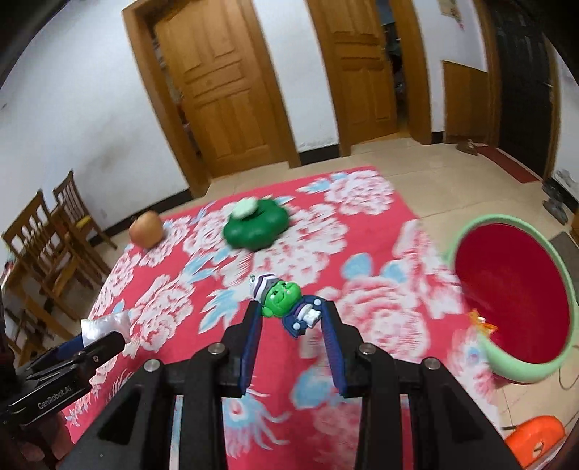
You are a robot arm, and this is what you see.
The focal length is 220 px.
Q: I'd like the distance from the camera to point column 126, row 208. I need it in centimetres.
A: 177.5 cm
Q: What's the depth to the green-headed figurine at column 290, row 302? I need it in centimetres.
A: 11.4 cm
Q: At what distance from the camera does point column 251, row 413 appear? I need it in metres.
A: 0.142 m
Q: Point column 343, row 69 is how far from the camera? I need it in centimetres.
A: 141.6 cm
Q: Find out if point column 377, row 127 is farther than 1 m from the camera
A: yes
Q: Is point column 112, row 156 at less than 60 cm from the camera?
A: no
